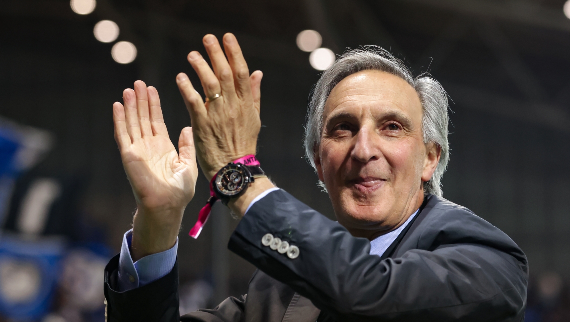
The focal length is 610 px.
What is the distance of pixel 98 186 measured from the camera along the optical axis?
8.84 metres

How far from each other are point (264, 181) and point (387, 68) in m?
0.56

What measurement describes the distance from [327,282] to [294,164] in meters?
8.56

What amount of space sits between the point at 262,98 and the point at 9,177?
12.7 feet

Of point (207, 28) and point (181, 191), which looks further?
point (207, 28)

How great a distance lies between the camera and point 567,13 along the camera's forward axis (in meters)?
6.66

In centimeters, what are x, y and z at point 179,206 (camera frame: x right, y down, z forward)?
(-22, 9, 127)

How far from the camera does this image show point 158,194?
1235 millimetres

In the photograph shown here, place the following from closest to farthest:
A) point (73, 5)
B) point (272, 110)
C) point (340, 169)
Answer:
point (340, 169), point (73, 5), point (272, 110)

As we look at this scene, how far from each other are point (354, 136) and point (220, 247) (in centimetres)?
666

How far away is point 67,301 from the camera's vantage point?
26.7 feet

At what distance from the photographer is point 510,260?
1.23m

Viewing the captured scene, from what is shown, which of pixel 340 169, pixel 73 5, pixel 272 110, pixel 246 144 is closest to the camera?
pixel 246 144

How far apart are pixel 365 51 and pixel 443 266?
30.6 inches

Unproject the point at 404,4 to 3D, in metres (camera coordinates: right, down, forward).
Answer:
(1.54, -2.01, 7.89)

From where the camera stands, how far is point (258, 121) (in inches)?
45.8

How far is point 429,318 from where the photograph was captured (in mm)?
1061

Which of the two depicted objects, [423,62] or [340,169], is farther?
[423,62]

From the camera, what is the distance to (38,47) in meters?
8.84

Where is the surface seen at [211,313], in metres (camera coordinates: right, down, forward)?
(-0.19, 0.39, 1.54)

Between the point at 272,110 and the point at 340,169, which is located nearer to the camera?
the point at 340,169

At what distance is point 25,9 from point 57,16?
0.43 m

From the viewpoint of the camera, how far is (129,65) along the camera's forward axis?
9.12 m
